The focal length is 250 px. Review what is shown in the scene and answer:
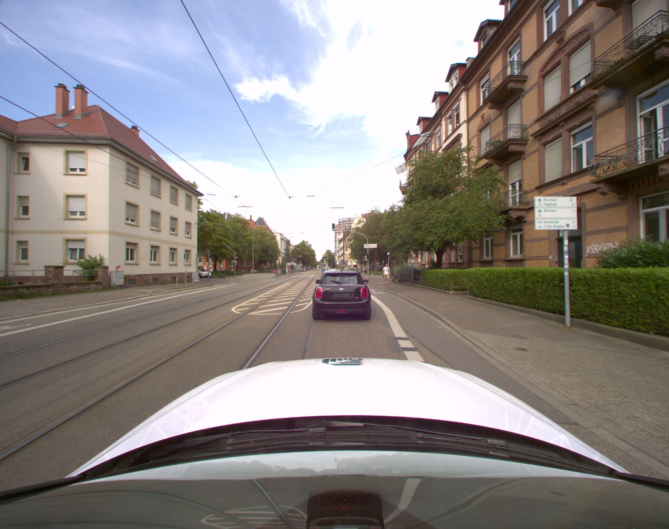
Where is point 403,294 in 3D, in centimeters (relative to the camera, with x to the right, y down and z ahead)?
(331, 162, 1295)

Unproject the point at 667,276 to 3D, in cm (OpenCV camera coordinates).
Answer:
(537, 21, 410)

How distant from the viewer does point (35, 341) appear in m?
5.50

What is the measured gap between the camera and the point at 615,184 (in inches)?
369

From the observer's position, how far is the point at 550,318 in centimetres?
635

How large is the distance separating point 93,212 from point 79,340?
16.8 metres

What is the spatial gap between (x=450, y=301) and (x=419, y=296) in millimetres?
1813

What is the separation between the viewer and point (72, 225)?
17.1 meters

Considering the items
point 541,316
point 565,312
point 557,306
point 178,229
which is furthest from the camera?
point 178,229

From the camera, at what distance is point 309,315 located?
7.92 meters

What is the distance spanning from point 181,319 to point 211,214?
113 feet

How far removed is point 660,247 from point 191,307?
51.8 ft

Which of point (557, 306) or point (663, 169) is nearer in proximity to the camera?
point (557, 306)

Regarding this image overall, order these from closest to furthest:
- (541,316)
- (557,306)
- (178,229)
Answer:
(557,306)
(541,316)
(178,229)

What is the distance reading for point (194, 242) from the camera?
2884 cm

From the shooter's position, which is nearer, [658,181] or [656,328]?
[656,328]

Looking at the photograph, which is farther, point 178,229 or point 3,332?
point 178,229

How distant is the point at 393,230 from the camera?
52.6ft

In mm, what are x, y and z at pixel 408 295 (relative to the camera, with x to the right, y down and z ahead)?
(3492, 1608, 12659)

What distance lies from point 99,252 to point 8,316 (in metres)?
10.3

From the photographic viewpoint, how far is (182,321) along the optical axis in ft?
24.5

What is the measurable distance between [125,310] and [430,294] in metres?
13.3

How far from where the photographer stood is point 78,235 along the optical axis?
1710 centimetres
